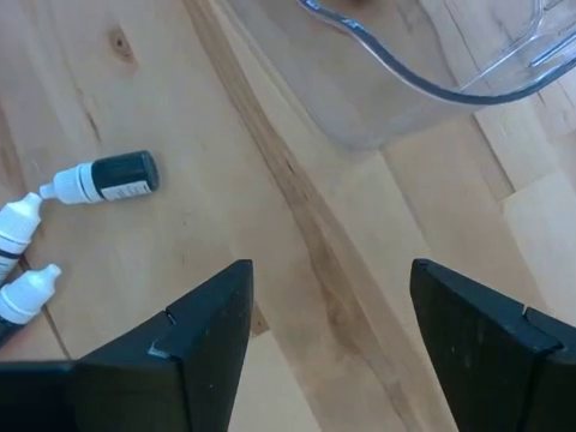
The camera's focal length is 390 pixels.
### Looking at this frame, how far are the fingertips from the white cap seen at (19, 300)? Use a full sentence.
The gap from the gripper tips to the white cap seen at (19, 300) is around 5.6 inches.

